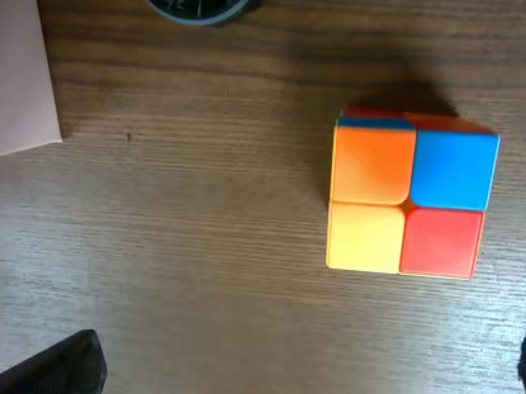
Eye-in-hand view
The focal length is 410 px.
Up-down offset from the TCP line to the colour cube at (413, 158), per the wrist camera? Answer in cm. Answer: up by 3.0 cm
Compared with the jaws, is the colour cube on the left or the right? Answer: right
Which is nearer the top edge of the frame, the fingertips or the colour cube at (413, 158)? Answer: the colour cube at (413, 158)
